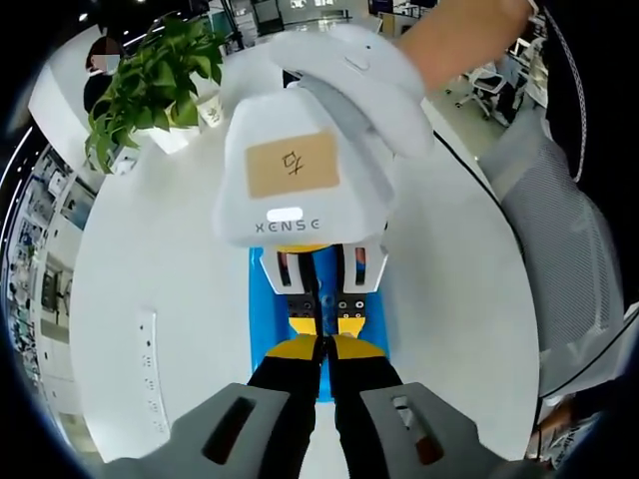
Is point [389, 329] further back in the scene than point [309, 258]? Return a boolean.
true
For point [243, 338] and point [180, 184], whose distance to the camera is larger?
point [180, 184]
Could you tell me how far apart point [309, 258] and point [158, 292] really are? Measure in inches. Round it. Spell it out.
eleven inches
I want to know how far point [158, 292] is from the camera. Measure in inches. Round it. Spell it out.
ten inches
Give the depth of point [283, 113] relative to the camera. Measure in inches. Round it. Spell it out.
two inches
Taking 30 inches as the threshold, is point [404, 181] beyond it from the camera? Return a boolean.
false
